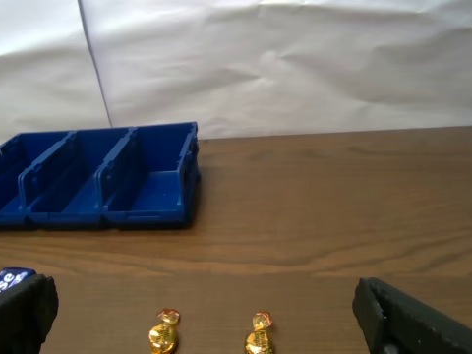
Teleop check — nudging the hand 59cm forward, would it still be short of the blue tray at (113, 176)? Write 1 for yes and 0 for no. 0
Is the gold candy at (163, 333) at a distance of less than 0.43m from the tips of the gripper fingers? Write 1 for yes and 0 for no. 1
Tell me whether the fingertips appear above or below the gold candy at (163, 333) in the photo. above
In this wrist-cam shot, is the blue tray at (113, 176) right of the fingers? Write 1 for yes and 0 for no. 0
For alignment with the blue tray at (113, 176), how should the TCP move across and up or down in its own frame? left 12.3cm, down 11.2cm
